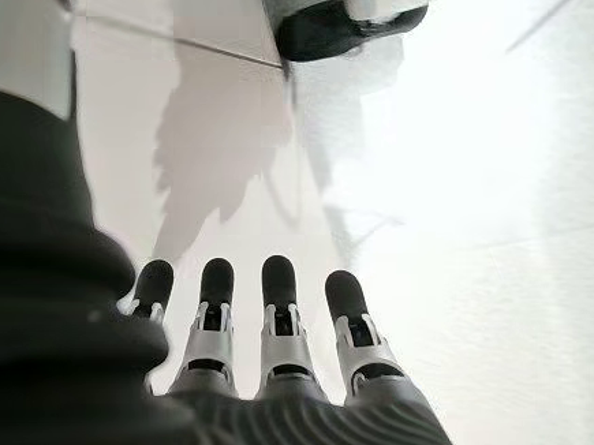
Depth of the spot at pixel [538, 269] from the viewer?
=> I'd say 65.1 cm.
How long would a straight line from the spot at pixel [387, 141] to the spot at pixel [441, 2] be?
=> Approximately 18.8 cm.
Depth of the spot at pixel [387, 141] from the viewer?
=> Maybe 63.1 cm.
Let me know whether the spot at pixel [441, 2] is farther from the camera than 30 cm. Write 1 for yes and 0 for no.
=> 1
From the spot at pixel [441, 52], how far is the spot at pixel [538, 269]?
=> About 32.0 cm.
Depth to the spot at pixel [398, 86], please.
=> The depth is 61.0 cm.
Give me the range from the camera to the spot at pixel [490, 220].
=> Roughly 64.3 cm from the viewpoint.
